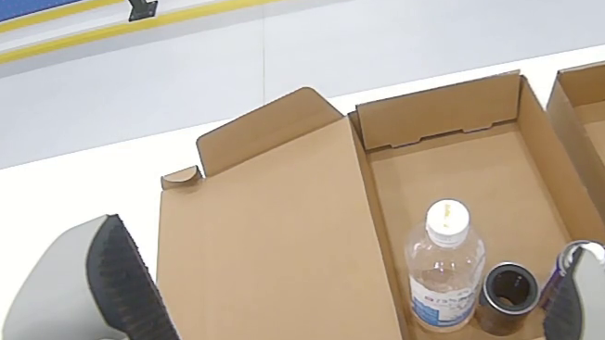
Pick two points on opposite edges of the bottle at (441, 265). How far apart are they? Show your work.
True size ~ 6.1 cm
Endpoints: (408, 270), (484, 260)
Size in pixels = sqrt((484 - 408)**2 + (270 - 260)**2) = 77 px
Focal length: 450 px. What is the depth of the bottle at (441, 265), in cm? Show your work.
Distance = focal length * true size / size in pixels = 450 * 6.1 / 77 = 35.6 cm
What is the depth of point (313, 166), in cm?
51.6
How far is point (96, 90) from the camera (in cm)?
196.5
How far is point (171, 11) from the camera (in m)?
2.21
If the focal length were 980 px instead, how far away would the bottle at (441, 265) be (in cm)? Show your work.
Distance = focal length * true size / size in pixels = 980 * 6.1 / 77 = 77.6 cm
